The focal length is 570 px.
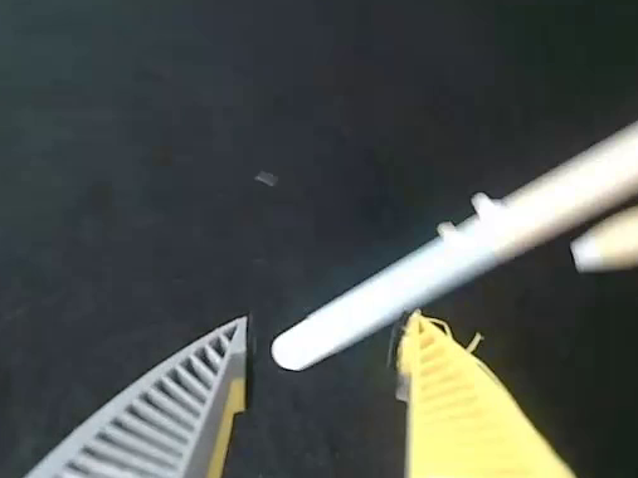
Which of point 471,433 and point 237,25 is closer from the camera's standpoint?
point 471,433

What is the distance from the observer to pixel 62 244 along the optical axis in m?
0.198

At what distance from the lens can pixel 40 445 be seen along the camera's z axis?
192 mm

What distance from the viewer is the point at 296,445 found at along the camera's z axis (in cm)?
18.2

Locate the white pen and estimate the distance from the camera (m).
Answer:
(495, 233), 0.181 m

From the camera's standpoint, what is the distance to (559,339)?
0.581ft

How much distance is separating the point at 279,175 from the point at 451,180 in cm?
5.6

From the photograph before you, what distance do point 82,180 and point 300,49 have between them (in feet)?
0.296

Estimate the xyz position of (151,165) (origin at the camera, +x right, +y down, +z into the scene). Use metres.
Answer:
(-0.059, -0.026, 0.198)

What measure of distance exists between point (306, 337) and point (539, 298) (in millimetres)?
72

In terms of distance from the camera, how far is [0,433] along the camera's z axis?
7.62 inches

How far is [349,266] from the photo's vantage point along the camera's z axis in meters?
0.186

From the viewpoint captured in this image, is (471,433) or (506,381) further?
(506,381)

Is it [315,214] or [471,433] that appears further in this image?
[315,214]

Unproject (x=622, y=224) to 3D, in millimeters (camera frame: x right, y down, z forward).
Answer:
(90, -4, 177)

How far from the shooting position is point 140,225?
0.195m

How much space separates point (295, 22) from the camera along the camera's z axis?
0.198 m

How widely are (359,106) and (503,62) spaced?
4.8 centimetres
